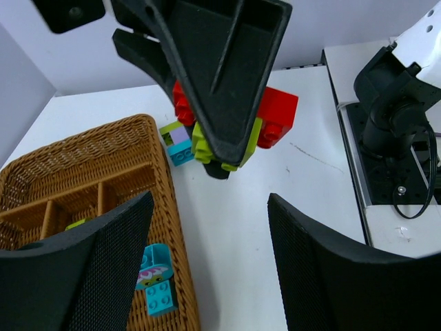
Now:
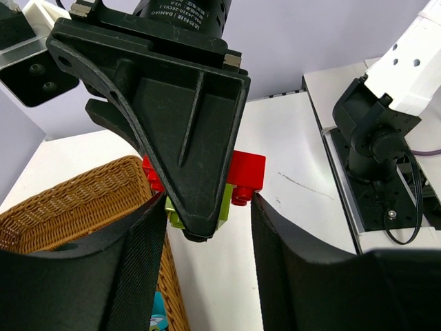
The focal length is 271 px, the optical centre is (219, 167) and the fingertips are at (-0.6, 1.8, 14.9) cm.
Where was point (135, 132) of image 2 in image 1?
[168, 53]
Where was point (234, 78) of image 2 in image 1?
[275, 5]
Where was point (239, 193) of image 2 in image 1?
[267, 130]
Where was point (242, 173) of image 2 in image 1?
[272, 109]
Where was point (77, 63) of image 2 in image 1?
out of view
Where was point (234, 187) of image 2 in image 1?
[263, 123]
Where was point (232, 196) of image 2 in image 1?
[260, 132]
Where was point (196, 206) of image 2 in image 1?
[225, 132]
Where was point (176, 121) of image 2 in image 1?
[210, 47]
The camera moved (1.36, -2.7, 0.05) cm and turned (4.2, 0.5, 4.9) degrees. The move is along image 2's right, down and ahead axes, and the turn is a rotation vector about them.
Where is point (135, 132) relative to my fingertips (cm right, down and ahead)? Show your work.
Same point in image 1: (168, 53)
Lens distortion: small
Without the rotation = (168, 53) rotated by (-4.2, -0.5, -4.9) degrees = (158, 80)
Shift in y = 80 − 132 = -52 px
Pixels from centre = 80 − 167 = -87 px
Depth = (focal length × move down − pixels from centre × move ahead) ÷ shift = (271 × (-2.7) − (-87) × 0.05) ÷ (-52) = (-731.7 − (-4.35)) ÷ (-52) = -727.35 ÷ (-52) = 14.0 cm
Right of the camera = (x − centre x) × depth ÷ focal length = (135 − 219) × 14.0 ÷ 271 = -4.3 cm
Down from the camera = (y − centre y) × depth ÷ focal length = (132 − 167) × 14.0 ÷ 271 = -1.8 cm
From the fingertips = (right, down, depth) − fingertips = (-4.3, -1.8, 14.0) − (-0.6, 1.8, 14.9) = (-3.7, -3.6, -0.9) cm
Between the fingers? no
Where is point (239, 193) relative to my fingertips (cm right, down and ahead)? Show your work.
Same point in image 1: (267, 130)
Lens distortion: small
Without the rotation = (267, 130) rotated by (-4.2, -0.5, -4.9) degrees = (262, 146)
Shift in y = 146 − 193 = -47 px
Pixels from centre = 146 − 167 = -21 px
Depth = (focal length × move down − pixels from centre × move ahead) ÷ shift = (271 × (-2.7) − (-21) × 0.05) ÷ (-47) = (-731.7 − (-1.05)) ÷ (-47) = -730.65 ÷ (-47) = 15.5 cm
Right of the camera = (x − centre x) × depth ÷ focal length = (239 − 219) × 15.5 ÷ 271 = 1.1 cm
Down from the camera = (y − centre y) × depth ÷ focal length = (193 − 167) × 15.5 ÷ 271 = 1.5 cm
From the fingertips = (right, down, depth) − fingertips = (1.1, 1.5, 15.5) − (-0.6, 1.8, 14.9) = (1.7, -0.3, 0.6) cm
Between the fingers? maybe
